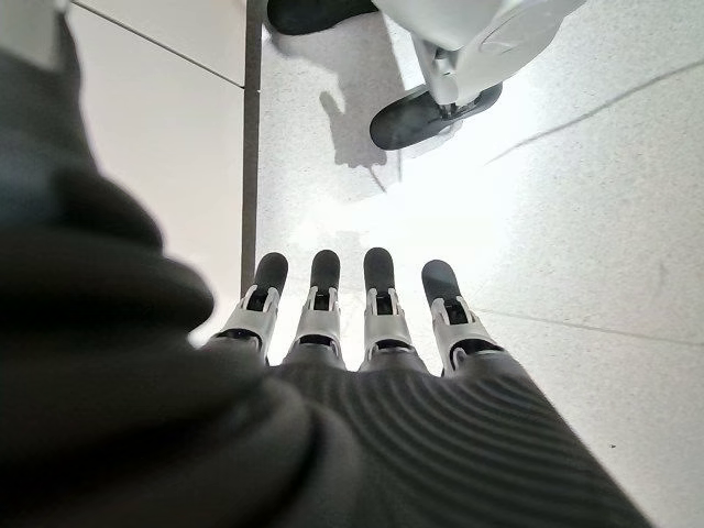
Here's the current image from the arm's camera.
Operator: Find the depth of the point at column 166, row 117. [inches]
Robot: Around 12 inches.
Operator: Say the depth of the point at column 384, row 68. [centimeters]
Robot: 45 centimeters or so.
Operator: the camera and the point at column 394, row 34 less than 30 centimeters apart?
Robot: no
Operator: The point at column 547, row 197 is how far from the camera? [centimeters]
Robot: The camera is 46 centimeters from the point at column 547, row 197.
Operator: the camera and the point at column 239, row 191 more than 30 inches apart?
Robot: no
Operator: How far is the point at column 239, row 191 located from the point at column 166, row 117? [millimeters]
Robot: The distance is about 149 millimeters.
